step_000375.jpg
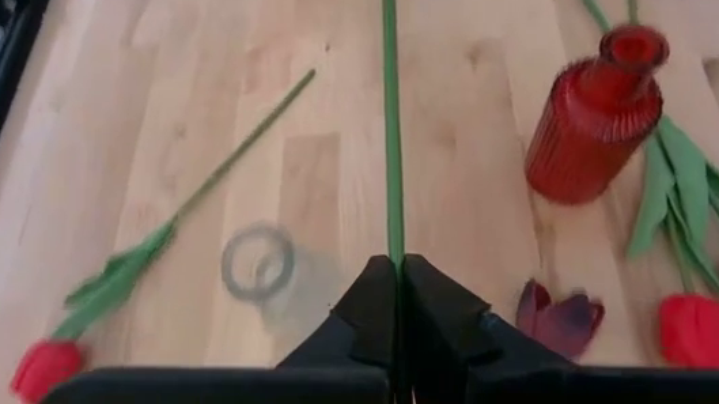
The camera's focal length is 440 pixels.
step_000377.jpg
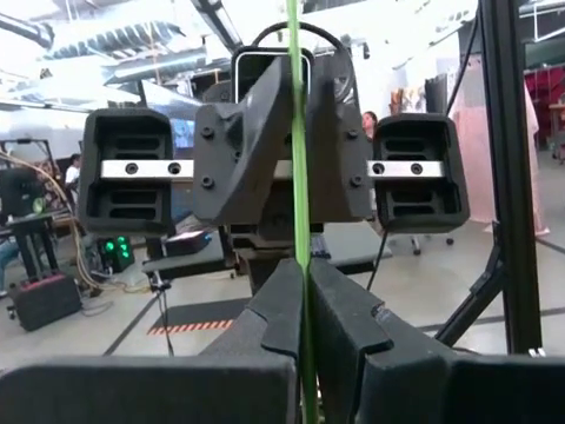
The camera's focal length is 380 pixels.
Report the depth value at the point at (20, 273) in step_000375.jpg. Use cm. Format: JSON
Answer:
{"estimate_cm": 36.3}
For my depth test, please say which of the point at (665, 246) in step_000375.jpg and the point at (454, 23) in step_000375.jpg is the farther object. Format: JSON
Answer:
{"estimate": "point at (454, 23) in step_000375.jpg"}
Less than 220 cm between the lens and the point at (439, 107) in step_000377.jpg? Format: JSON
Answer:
{"estimate": false}
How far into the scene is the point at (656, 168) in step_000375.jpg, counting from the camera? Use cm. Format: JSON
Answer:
{"estimate_cm": 29.6}
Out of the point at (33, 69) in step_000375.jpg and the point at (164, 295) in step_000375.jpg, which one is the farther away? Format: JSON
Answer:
{"estimate": "point at (33, 69) in step_000375.jpg"}
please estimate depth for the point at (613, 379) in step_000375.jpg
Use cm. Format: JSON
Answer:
{"estimate_cm": 3.4}
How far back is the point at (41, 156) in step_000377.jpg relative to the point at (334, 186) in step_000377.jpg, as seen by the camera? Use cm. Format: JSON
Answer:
{"estimate_cm": 449.0}
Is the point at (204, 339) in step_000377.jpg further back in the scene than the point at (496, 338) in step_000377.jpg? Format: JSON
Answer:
{"estimate": true}
